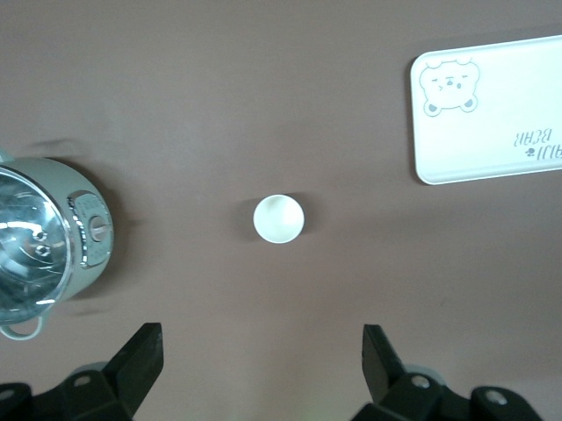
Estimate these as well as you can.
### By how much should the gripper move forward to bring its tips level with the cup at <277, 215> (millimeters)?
406 mm.

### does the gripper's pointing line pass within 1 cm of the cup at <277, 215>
Nope.

